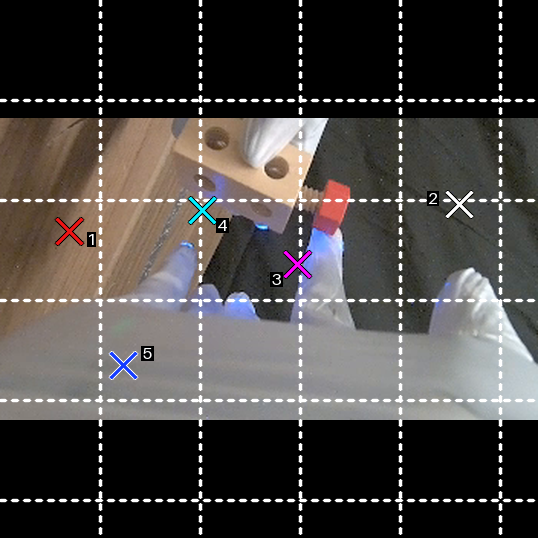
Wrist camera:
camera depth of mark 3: 67 centimeters
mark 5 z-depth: 7 centimeters
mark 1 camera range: 27 centimeters
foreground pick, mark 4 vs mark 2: mark 4
